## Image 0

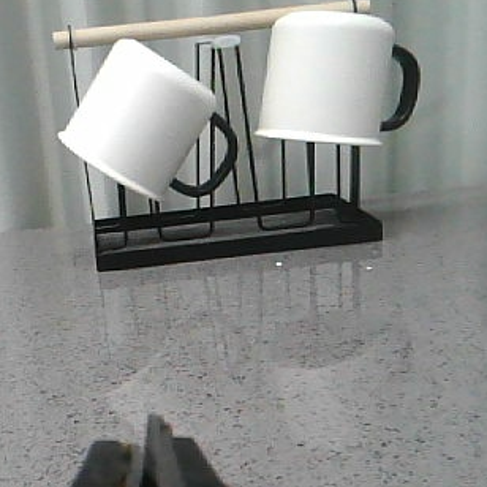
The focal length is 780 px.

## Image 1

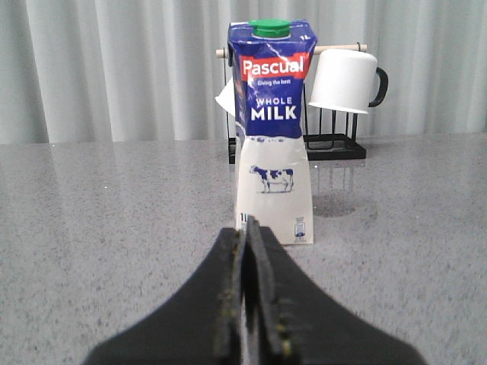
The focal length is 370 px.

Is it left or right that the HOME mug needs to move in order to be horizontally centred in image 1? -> Left.
